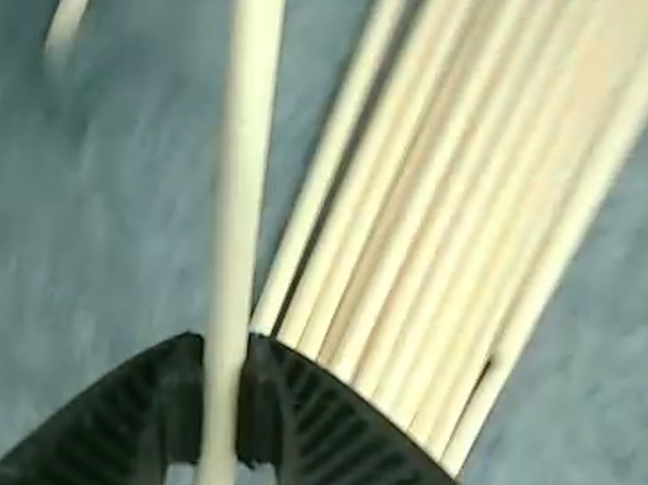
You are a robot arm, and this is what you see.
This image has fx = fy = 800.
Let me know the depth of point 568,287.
22.3 centimetres
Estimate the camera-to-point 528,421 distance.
22.1 centimetres
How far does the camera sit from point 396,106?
20.7 centimetres
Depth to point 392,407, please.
20.0 centimetres
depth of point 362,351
19.9 centimetres
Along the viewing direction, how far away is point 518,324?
21.6 centimetres
